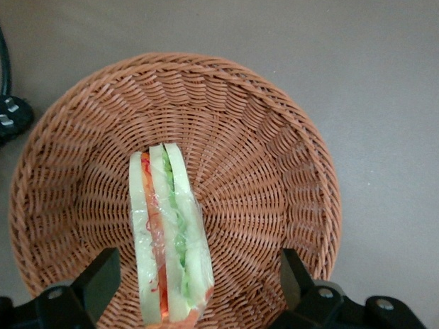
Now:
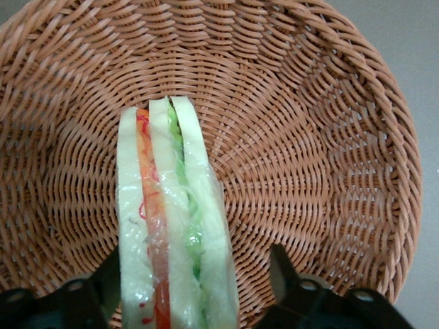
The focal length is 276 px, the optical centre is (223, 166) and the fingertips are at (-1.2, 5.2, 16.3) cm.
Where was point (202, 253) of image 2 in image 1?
[185, 250]
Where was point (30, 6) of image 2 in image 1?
[69, 93]
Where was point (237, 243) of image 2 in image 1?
[218, 245]
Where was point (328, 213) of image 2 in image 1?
[284, 219]
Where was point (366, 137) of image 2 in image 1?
[303, 165]
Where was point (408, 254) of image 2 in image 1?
[334, 247]
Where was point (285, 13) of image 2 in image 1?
[239, 87]
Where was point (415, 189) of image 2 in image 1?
[335, 202]
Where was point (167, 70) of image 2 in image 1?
[161, 122]
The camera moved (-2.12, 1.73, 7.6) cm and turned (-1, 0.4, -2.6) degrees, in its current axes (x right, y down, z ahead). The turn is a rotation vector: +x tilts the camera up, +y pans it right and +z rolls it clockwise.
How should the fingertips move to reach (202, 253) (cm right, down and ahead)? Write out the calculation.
Same point in image 1: (185, 250)
Lens distortion: small
Without the rotation = (185, 250) rotated by (1, -0.4, 2.6) degrees = (180, 243)
Disparity in x = 180 - 202 = -22 px
Pixels from centre = 180 - 223 = -43 px
Depth = (focal length * move right - pixels from centre * move ahead) / disparity = (276 * (-2.12) - (-43) * 7.6) / (-22) = (-585.12 - (-326.8)) / (-22) = -258.32 / (-22) = 11.7 cm
Right of the camera = (x - centre x) * depth / focal length = (202 - 223) * 11.7 / 276 = -0.9 cm
Down from the camera = (y - centre y) * depth / focal length = (253 - 166) * 11.7 / 276 = 3.7 cm
From the fingertips = (right, down, depth) - fingertips = (-0.9, 3.7, 11.7) - (-1.2, 5.2, 16.3) = (0.3, -1.5, -4.6) cm
Is that point where the fingertips would close? no
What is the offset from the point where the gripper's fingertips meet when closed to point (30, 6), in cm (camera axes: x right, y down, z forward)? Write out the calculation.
Same point in image 1: (69, 93)
Lens distortion: small
Without the rotation = (69, 93) rotated by (1, -0.4, 2.6) degrees = (69, 80)
Disparity in y = 80 - 6 = 74 px
Pixels from centre = 80 - 166 = -86 px
Depth = (focal length * move down - pixels from centre * move ahead) / disparity = (276 * 1.73 - (-86) * 7.6) / 74 = (477.48 - (-653.6)) / 74 = 1131.08 / 74 = 15.3 cm
Right of the camera = (x - centre x) * depth / focal length = (30 - 223) * 15.3 / 276 = -10.7 cm
Down from the camera = (y - centre y) * depth / focal length = (6 - 166) * 15.3 / 276 = -8.9 cm
From the fingertips = (right, down, depth) - fingertips = (-10.7, -8.9, 15.3) - (-1.2, 5.2, 16.3) = (-9.5, -14.1, -1.0) cm
Is that point where the fingertips would close? no
